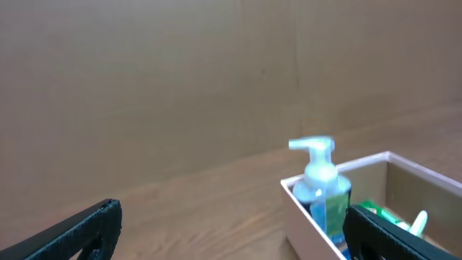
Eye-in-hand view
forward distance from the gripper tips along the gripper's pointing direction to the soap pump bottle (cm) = 16.8
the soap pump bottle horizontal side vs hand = right
